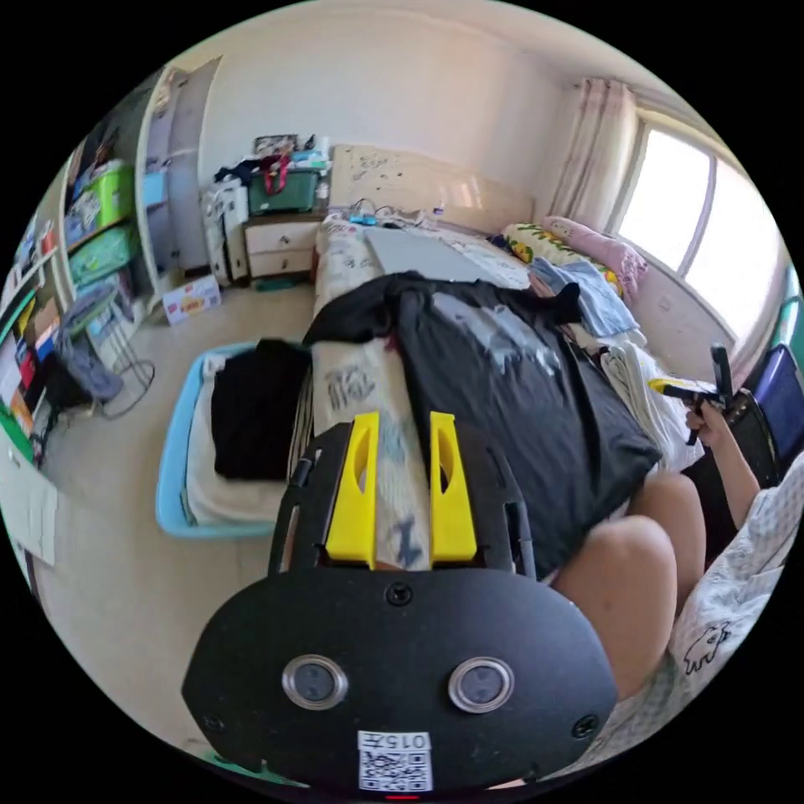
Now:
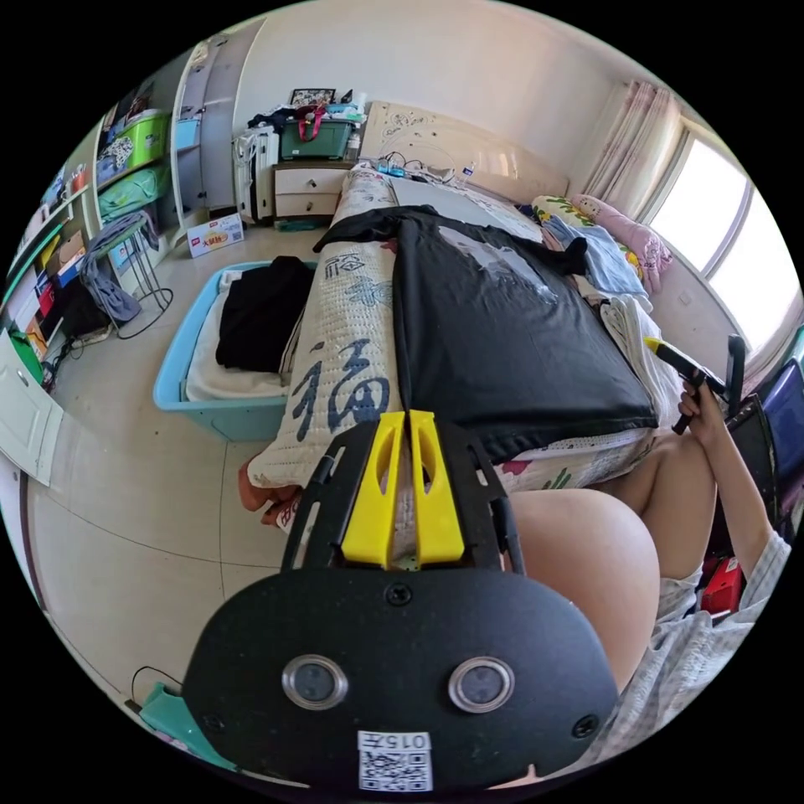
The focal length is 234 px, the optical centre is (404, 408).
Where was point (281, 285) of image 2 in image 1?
[271, 379]
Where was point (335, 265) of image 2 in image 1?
[340, 387]
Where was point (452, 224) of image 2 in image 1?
[442, 286]
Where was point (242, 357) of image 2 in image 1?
[243, 468]
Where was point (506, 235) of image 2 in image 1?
[495, 289]
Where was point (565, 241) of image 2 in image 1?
[555, 286]
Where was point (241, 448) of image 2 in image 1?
[254, 546]
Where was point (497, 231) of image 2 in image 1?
[486, 285]
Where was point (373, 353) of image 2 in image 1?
[418, 534]
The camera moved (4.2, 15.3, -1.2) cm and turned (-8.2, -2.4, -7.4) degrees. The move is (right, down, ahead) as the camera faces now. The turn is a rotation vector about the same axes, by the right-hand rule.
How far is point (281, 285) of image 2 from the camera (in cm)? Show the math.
Same point in image 1: (271, 379)
Lens distortion: too large to triangulate
Depth by eye ~ 56.4 cm
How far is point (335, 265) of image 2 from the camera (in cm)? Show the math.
Same point in image 1: (340, 387)
Lens distortion: too large to triangulate
Depth by eye ~ 35.6 cm
